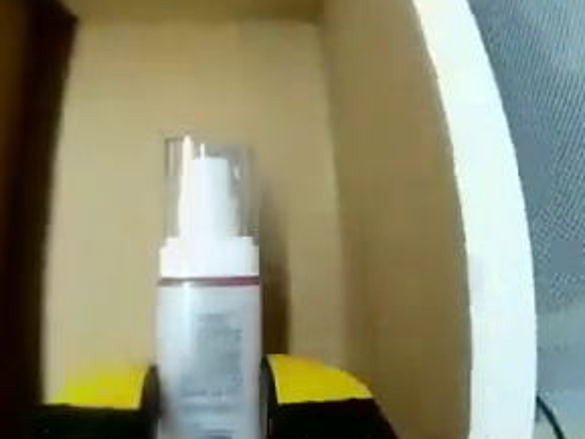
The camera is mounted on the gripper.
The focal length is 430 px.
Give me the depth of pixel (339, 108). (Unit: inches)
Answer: Close to 7.3 in.
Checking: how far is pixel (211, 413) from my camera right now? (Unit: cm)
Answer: 10.2 cm, roughly.
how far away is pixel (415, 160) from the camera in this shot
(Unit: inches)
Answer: 4.7 in or so.
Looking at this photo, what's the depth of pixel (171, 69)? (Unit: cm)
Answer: It's about 18.6 cm away.
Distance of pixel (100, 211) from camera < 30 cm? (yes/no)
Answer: yes
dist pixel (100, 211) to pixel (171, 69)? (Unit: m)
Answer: Around 0.075 m, point to point.
